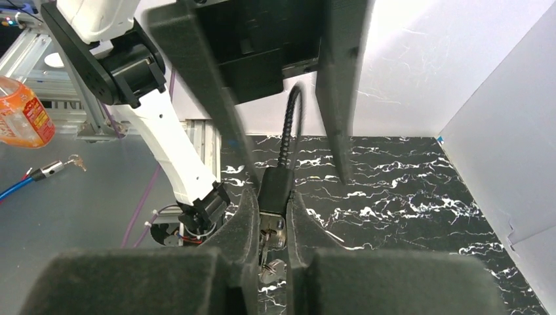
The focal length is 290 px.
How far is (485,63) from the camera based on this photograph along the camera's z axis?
750mm

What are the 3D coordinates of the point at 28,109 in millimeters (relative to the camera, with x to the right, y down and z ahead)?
(-527, -108, 593)

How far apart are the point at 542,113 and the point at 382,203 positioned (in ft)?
1.369

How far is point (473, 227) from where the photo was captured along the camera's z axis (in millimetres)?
740

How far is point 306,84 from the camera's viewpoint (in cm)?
75.8

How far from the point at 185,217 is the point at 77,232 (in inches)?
9.55

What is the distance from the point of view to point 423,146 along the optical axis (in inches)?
35.68

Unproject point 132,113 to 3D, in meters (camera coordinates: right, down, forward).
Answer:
(-0.201, -0.065, 0.387)

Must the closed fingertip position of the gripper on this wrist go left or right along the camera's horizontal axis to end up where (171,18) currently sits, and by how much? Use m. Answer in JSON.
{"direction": "left", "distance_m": 0.042}

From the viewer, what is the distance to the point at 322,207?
70.0cm

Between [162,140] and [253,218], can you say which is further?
[162,140]

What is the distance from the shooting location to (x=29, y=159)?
64.3 cm

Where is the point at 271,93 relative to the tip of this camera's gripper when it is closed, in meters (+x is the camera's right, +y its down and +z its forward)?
(-0.003, -0.067, 0.054)

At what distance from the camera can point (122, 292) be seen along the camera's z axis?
31mm

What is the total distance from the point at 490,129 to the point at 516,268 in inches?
14.23

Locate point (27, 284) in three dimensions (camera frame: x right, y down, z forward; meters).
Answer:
(-0.442, 0.218, 0.496)

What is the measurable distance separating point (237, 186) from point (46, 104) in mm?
564

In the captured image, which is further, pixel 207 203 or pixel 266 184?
pixel 207 203

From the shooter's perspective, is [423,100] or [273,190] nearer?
[273,190]

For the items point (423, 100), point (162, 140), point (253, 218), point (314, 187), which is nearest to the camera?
point (253, 218)

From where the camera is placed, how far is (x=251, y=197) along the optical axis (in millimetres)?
131

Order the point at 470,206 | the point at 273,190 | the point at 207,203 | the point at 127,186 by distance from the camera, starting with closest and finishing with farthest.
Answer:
the point at 273,190 → the point at 207,203 → the point at 127,186 → the point at 470,206

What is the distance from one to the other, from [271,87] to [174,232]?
0.499 m

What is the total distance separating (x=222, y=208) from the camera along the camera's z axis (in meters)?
0.522

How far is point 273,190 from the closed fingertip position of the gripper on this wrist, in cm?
0.6

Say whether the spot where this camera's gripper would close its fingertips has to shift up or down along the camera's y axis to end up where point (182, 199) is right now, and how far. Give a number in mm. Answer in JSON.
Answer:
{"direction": "down", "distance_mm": 47}

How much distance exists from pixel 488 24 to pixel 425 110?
0.269 metres
